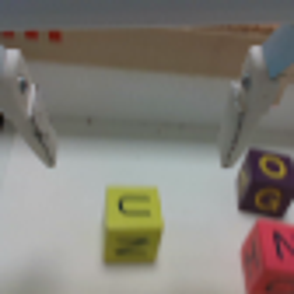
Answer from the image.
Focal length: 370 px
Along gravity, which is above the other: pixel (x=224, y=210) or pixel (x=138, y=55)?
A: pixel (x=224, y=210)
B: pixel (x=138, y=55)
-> B
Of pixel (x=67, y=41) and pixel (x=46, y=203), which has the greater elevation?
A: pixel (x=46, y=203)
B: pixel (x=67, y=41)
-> B
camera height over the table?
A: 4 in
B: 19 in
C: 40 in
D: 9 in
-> D
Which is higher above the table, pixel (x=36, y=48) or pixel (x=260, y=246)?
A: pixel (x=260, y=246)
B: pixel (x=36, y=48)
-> B
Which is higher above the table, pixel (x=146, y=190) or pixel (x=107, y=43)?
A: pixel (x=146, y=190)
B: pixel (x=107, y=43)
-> B
